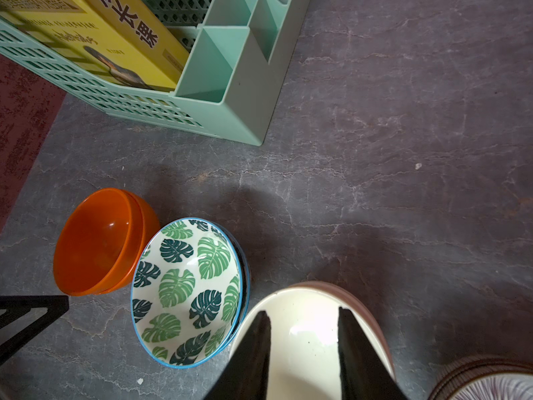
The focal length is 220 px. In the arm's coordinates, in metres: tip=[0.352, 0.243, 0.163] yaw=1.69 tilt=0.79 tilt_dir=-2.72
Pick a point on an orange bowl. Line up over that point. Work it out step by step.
Orange bowl: at (96, 253)
Where the gripper would land: (327, 301)
Offset right in the image ≈ -0.297 m
Offset up in the image ≈ 0.034 m
Image right, in the arm's axes = (cos(yaw), sin(yaw)) = (cos(1.69), sin(1.69)) = (-0.119, 0.993)
Image up, in the arm's axes = (-sin(yaw), cos(yaw)) = (-0.993, -0.119)
Move = offset right × image right + offset up × image up = -0.297 × (-0.119, 0.993) + 0.034 × (-0.993, -0.119) = (0.002, -0.299) m
Goal = tip + move = (0.352, 0.243) + (0.002, -0.299) = (0.354, -0.056) m
Distance to move = √(0.002² + (-0.299)²) = 0.299 m
Lined up already (within 0.02 m)? 0.299 ≥ 0.02, so no
